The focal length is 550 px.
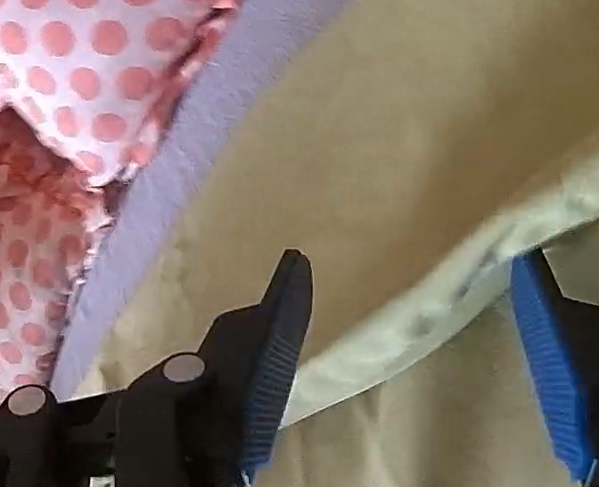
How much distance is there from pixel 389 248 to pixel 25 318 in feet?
1.523

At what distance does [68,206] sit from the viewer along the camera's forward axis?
51.1 centimetres

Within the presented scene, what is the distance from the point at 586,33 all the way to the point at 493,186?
48 millimetres

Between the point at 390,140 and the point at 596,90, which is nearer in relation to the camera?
the point at 596,90

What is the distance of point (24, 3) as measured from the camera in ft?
1.102

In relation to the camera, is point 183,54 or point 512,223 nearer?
point 512,223

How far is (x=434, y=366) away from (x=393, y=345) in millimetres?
14

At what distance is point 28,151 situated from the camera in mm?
556

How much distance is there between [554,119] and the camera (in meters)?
0.124

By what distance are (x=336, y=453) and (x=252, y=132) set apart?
0.162m

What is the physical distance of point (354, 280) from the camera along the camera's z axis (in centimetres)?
17.3

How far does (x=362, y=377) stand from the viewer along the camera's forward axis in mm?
152

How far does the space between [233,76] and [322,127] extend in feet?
0.434

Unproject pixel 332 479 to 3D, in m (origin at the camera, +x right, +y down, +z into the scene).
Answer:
(0.007, 0.074, 0.161)

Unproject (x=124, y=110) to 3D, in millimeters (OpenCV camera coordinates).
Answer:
(-133, -92, 390)

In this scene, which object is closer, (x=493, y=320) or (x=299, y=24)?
(x=493, y=320)

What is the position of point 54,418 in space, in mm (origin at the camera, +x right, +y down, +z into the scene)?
(-40, 30, 80)

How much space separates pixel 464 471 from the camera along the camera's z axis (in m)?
0.124

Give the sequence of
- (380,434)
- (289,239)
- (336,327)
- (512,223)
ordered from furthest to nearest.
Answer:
1. (289,239)
2. (336,327)
3. (380,434)
4. (512,223)

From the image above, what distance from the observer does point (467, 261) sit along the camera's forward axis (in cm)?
11.6

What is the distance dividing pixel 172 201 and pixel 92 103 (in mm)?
111

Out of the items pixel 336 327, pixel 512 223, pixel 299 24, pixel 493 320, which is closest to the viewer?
pixel 512 223

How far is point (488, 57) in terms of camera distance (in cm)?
14.8
